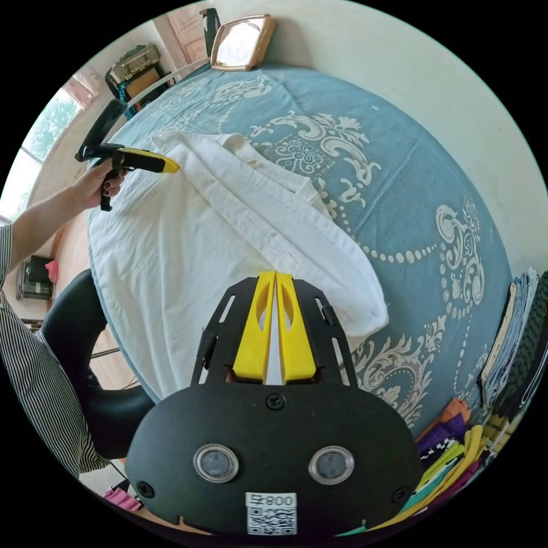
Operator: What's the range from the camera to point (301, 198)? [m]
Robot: 0.236 m
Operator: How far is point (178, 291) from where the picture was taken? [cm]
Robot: 23.9 cm
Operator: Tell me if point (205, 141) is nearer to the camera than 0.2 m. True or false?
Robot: False
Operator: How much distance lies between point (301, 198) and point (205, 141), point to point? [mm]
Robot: 288 mm
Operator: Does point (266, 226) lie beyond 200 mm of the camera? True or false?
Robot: True
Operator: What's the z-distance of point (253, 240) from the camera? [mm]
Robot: 238 mm
